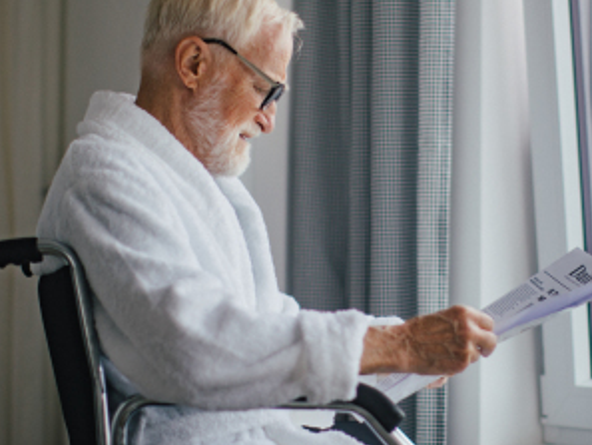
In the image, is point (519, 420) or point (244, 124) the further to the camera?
point (519, 420)

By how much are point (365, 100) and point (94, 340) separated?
3.32 ft

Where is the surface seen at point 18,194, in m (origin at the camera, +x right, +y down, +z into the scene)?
(-0.72, -0.07, 2.27)

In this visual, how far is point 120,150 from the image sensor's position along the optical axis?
1177 millimetres

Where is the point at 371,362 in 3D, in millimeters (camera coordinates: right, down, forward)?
(100, 183, 1066)

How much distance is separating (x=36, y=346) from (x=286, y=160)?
82 centimetres

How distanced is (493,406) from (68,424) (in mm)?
1031

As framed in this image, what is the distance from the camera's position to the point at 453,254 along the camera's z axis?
183 centimetres

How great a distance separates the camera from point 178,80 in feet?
4.43

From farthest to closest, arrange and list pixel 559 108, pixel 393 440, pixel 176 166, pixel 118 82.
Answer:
pixel 118 82 > pixel 559 108 > pixel 176 166 > pixel 393 440

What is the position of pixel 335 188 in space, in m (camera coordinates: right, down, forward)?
(0.10, -0.08, 1.98)

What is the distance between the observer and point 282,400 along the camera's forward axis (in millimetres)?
993

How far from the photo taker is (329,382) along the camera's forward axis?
38.4 inches

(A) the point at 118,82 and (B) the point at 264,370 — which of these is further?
(A) the point at 118,82

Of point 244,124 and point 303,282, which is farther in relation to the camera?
point 303,282

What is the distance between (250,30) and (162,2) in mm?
151

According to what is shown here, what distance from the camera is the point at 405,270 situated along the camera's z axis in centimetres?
181

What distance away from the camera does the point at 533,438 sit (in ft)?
6.13

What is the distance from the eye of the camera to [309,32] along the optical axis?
2.02m

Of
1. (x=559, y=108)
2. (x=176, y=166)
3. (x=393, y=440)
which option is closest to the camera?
(x=393, y=440)

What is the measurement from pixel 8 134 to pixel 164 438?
1.37 meters

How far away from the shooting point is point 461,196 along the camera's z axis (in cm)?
181

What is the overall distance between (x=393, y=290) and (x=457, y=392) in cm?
27
